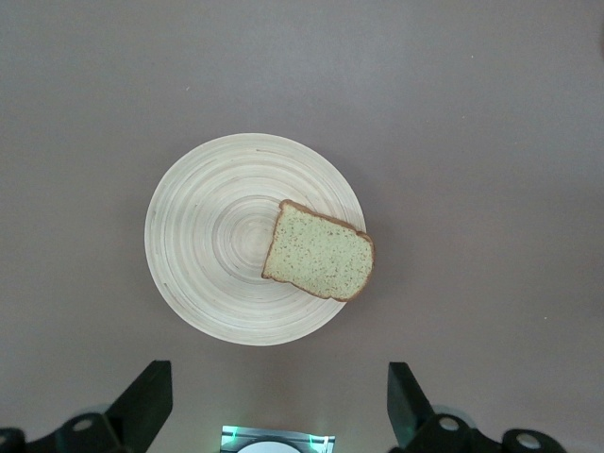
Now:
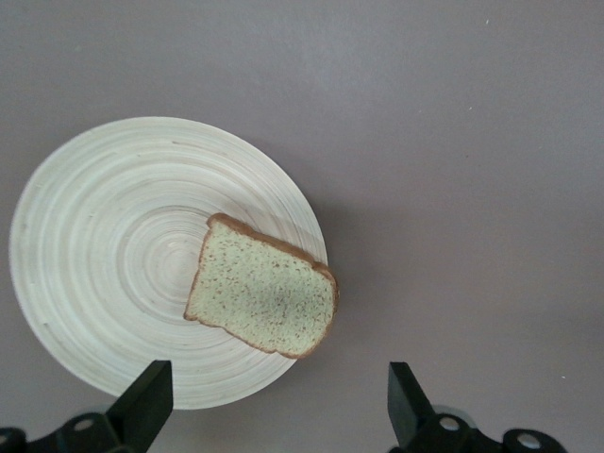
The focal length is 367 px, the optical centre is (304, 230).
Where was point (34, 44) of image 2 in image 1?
[159, 88]
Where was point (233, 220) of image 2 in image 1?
[297, 203]
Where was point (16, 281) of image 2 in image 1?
[147, 252]
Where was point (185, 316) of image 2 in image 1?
[262, 275]
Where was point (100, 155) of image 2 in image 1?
[206, 161]
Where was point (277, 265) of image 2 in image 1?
[331, 233]
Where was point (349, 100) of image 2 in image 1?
[377, 115]
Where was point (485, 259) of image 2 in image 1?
[481, 226]
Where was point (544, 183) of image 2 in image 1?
[521, 168]
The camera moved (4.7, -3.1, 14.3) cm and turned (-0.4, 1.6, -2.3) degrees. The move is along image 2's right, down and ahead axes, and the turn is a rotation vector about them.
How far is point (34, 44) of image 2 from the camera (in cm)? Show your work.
Same point in image 1: (159, 88)
Lens distortion: small
With the camera's turn undone = (159, 88) rotated by (0.4, -1.6, 2.3) degrees = (153, 77)
Disparity in x = 153 - 34 = 119 px
Pixels from centre = 153 - 304 = -151 px
Depth = (focal length * move right - pixels from centre * move ahead) / disparity = (367 * 4.7 - (-151) * 14.3) / 119 = (1724.9 - (-2159.3)) / 119 = 3884.2 / 119 = 32.6 cm
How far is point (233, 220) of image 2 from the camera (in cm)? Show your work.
Same point in image 1: (297, 203)
Lens distortion: small
With the camera's turn undone = (297, 203) rotated by (0.4, -1.6, 2.3) degrees = (288, 200)
Disparity in x = 288 - 233 = 55 px
Pixels from centre = 288 - 304 = -16 px
Depth = (focal length * move right - pixels from centre * move ahead) / disparity = (367 * 4.7 - (-16) * 14.3) / 55 = (1724.9 - (-228.8)) / 55 = 1953.7 / 55 = 35.5 cm
